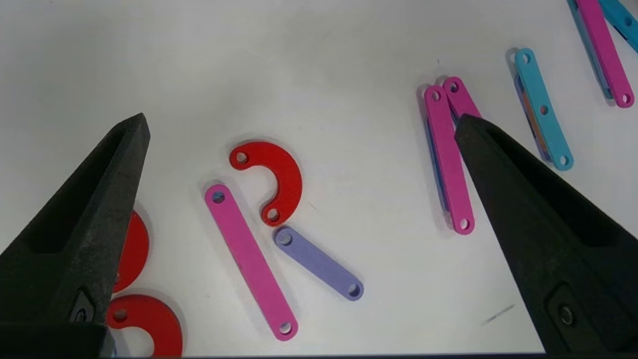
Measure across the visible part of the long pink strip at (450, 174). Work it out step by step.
Real size ≈ 13.1 cm
Endpoints: (432, 85), (464, 235)
Size in pixels = √((464 - 432)² + (235 - 85)²) = 153 px
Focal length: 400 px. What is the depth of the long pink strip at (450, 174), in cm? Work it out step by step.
Depth = focal length · real size / size in pixels = 400 · 13.1 / 153 = 34.2 cm
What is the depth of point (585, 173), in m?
0.379
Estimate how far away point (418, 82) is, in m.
0.346
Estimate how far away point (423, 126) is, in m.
0.345
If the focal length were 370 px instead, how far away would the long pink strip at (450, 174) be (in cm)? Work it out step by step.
Depth = focal length · real size / size in pixels = 370 · 13.1 / 153 = 31.7 cm
